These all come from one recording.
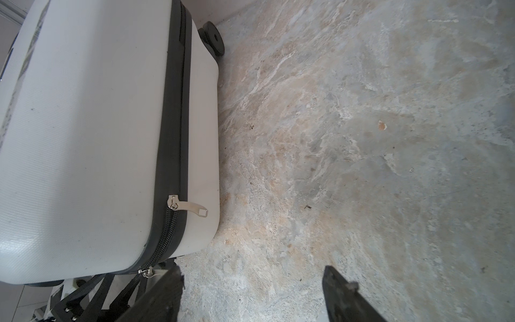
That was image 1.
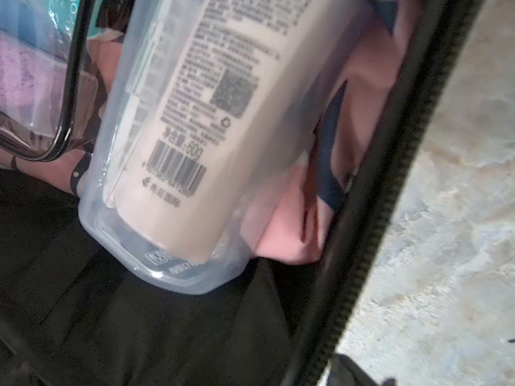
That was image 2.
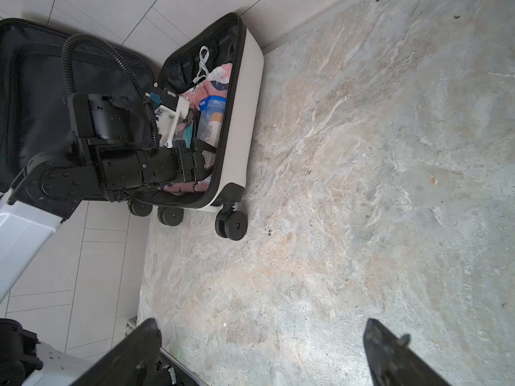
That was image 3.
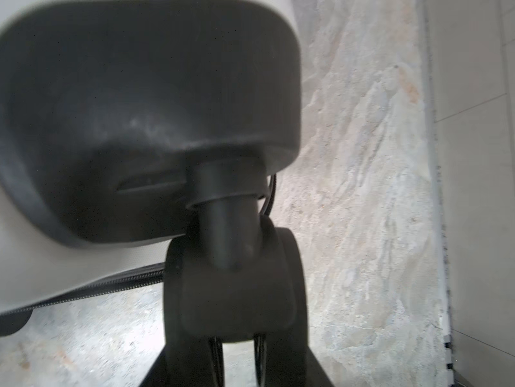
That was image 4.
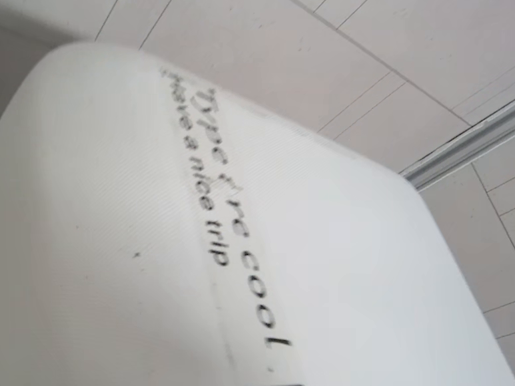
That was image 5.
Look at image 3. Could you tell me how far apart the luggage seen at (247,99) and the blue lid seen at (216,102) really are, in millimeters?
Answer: 63mm
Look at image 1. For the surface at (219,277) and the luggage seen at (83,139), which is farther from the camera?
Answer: the surface at (219,277)
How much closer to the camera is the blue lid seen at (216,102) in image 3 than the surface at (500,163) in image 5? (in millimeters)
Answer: 320mm
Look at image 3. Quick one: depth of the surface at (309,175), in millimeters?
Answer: 393mm
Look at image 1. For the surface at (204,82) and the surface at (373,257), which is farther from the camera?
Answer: the surface at (204,82)
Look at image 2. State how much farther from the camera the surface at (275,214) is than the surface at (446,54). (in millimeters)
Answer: 44mm
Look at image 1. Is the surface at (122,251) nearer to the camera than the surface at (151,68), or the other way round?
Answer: the surface at (122,251)
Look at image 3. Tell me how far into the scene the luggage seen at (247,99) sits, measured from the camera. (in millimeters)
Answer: 443mm
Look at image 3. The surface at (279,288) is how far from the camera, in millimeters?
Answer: 389mm
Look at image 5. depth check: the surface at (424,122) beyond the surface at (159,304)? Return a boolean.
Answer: true
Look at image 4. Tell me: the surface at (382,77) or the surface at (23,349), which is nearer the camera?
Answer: the surface at (23,349)
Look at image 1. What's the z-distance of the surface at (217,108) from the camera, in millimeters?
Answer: 309mm
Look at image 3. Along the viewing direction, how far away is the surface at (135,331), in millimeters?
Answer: 80mm
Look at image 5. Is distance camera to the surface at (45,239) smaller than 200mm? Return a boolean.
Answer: true
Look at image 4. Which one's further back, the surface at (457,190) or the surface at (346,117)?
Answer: the surface at (457,190)
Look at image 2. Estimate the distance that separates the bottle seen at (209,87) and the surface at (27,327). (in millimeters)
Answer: 118mm
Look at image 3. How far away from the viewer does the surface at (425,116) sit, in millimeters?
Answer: 298mm
